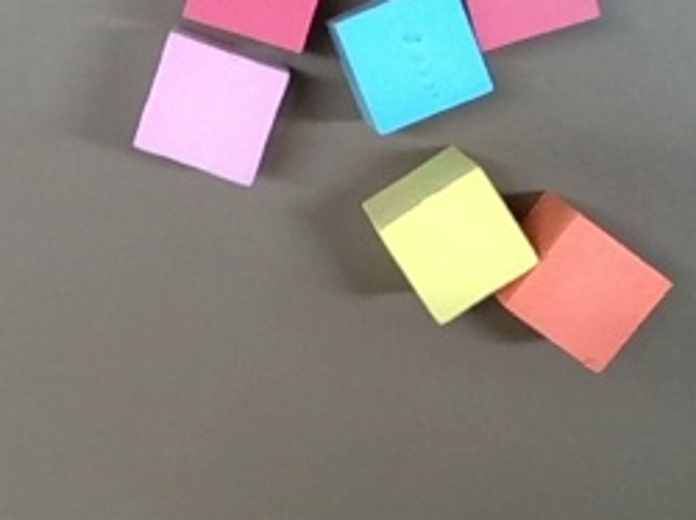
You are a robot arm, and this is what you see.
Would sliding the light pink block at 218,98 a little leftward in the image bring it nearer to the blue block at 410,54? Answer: no
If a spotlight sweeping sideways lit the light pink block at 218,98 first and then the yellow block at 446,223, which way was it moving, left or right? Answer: right
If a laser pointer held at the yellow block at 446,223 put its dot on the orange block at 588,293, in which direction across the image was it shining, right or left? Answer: right
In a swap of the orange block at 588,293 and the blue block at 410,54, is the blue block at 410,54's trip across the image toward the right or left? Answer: right
